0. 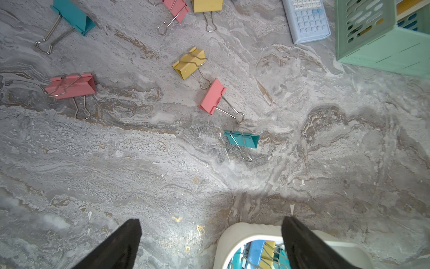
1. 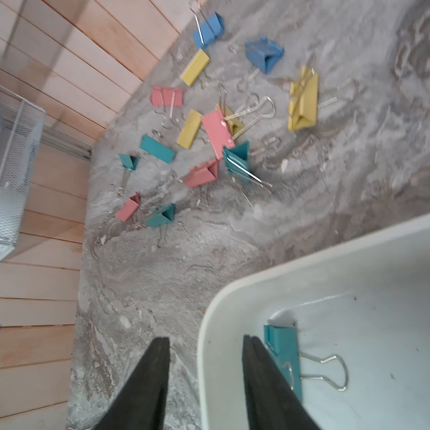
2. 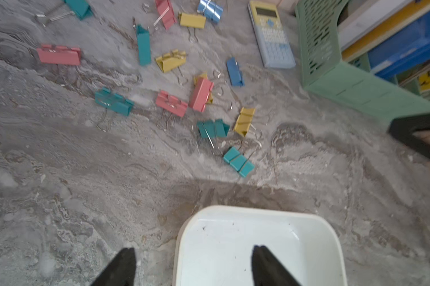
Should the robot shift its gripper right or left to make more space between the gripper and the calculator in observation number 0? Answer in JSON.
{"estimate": "left"}

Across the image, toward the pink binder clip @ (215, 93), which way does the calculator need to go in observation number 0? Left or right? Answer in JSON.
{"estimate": "left"}

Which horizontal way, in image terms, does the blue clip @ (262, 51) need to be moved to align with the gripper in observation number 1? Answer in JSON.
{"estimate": "left"}

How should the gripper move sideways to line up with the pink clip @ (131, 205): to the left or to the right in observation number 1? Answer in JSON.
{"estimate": "left"}

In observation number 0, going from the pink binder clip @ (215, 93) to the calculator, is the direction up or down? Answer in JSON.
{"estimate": "up"}

